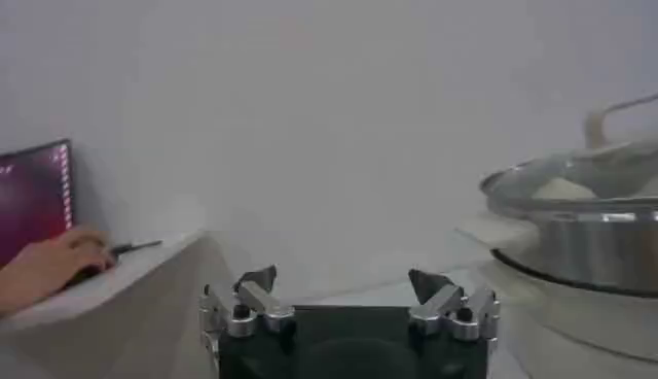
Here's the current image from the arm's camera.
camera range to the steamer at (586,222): 259 millimeters
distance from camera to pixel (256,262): 743 millimeters
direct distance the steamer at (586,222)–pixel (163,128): 729 millimeters
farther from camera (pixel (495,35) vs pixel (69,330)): Pixel (69,330)
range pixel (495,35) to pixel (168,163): 708 millimeters
